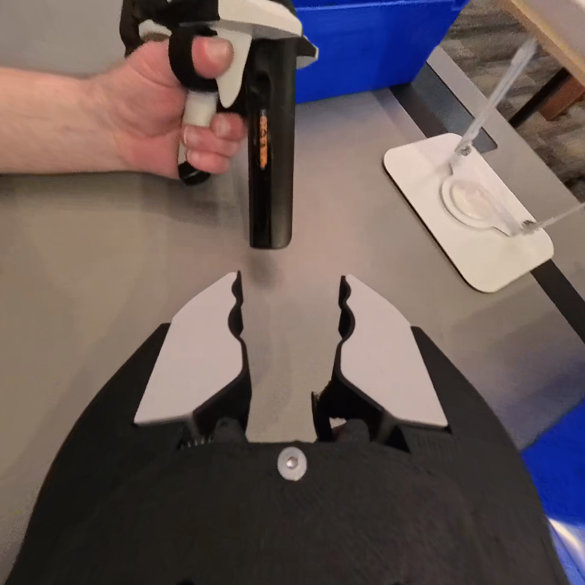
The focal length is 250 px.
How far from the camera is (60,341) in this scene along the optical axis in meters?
0.202

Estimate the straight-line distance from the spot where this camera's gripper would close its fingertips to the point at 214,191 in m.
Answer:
0.190

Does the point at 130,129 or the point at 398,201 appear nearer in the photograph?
the point at 130,129

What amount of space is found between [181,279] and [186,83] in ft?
0.514

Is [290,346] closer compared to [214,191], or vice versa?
[290,346]

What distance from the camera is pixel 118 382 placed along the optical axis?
0.069 metres

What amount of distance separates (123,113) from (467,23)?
11.083 feet

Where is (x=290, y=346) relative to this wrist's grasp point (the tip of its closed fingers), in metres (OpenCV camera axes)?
(-0.002, 0.060, 0.089)

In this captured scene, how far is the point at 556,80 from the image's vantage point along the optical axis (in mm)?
1246

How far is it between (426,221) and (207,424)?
1.092 feet

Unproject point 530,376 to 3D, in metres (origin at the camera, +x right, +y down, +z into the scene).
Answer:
(0.257, 0.090, 0.265)

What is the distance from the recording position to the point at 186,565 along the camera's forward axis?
38mm

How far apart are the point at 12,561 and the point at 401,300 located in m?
0.358

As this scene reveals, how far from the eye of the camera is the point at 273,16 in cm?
15.7

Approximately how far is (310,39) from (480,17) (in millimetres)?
3409

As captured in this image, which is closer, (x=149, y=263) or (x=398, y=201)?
(x=149, y=263)

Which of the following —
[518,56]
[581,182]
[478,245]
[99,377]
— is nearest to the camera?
[99,377]

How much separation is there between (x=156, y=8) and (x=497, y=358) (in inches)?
16.73

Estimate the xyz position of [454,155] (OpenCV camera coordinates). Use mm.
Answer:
(227, -193, 345)

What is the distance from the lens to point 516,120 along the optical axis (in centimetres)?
143.3

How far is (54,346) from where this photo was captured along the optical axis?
200 mm

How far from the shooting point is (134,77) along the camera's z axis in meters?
0.188

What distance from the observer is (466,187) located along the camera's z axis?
1.083 ft

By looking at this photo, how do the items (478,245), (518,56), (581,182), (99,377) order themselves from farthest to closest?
(581,182), (478,245), (518,56), (99,377)

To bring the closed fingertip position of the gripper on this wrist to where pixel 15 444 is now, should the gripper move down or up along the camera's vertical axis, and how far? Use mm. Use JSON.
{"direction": "down", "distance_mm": 118}

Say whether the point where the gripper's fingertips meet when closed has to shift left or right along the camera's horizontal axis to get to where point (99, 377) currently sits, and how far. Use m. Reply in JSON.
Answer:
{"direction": "left", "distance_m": 0.156}

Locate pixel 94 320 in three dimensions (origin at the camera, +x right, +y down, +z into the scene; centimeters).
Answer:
(-17.1, 2.4, 21.2)
